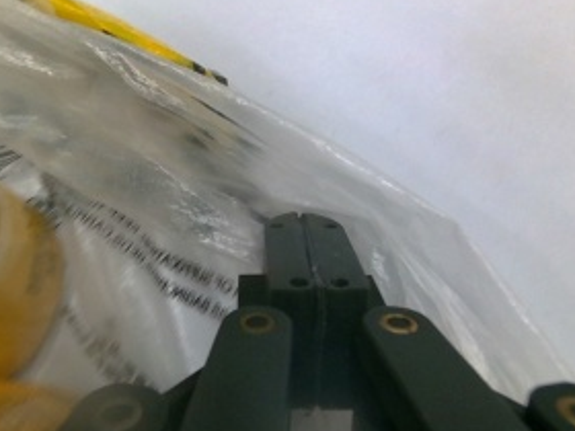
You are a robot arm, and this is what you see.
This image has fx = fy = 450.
Prompt: What is the true 3D distance from the spot at (261, 140) to the spot at (331, 380) (meters)? A rough figure will do. Digits only.
Response: 0.07

Prompt: How far off is the spot at (93, 232) from the spot at (573, 3) (meters)? A rough figure will do. Digits only.
Response: 0.15

Prompt: delta depth the spot at (261, 140) vs the spot at (331, 380) (meters)? A rough figure will do. Digits only.
Response: 0.05

Prompt: quick check: the spot at (128, 56) or the spot at (360, 294) closer to cam?
Response: spot at (360, 294)

Prompt: Give me the depth of the spot at (573, 3). (Unit: meters) A rough figure will do. Digits only.
Response: 0.14

Prompt: Is the spot at (93, 232) nearer the camera than the spot at (321, 341), or is it the reverse?
Response: spot at (321, 341)

Prompt: How distant is the spot at (360, 294) from the spot at (128, 56) (meters)? A rough figure will do. Digits only.
Response: 0.09

